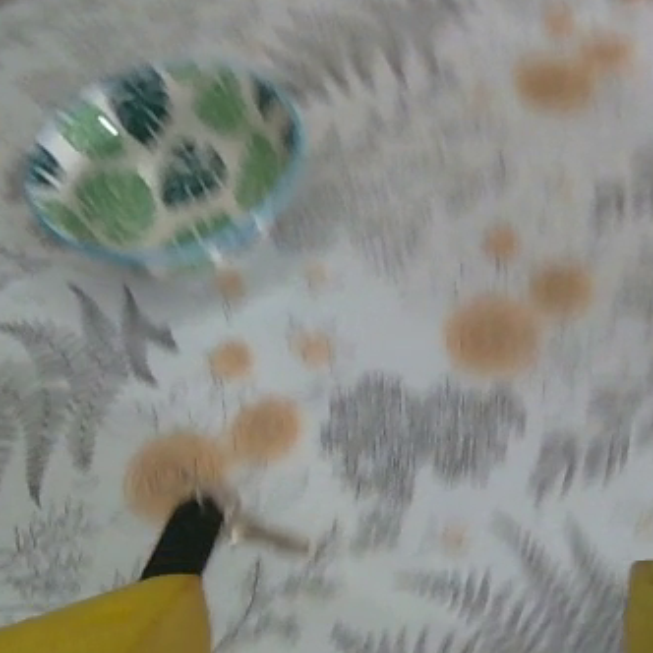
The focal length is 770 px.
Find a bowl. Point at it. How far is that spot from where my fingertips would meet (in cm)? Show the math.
Where the fingertips would meet: pixel (416, 606), depth: about 9.4 cm
Bowl: pixel (166, 168), depth: about 39.0 cm
Forward = object depth - fingertip depth = 39.0 - 9.4 = 29.6 cm
Right of the fingertips: about -12.2 cm
Down from the fingertips: about -11.5 cm
Total distance = sqrt(forward^2 + right^2 + down^2) = sqrt(29.6^2 + (-12.2)^2 + (-11.5)^2) = 34.0 cm
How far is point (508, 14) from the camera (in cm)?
46.8
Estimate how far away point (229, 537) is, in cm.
29.8
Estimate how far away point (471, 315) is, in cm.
34.9
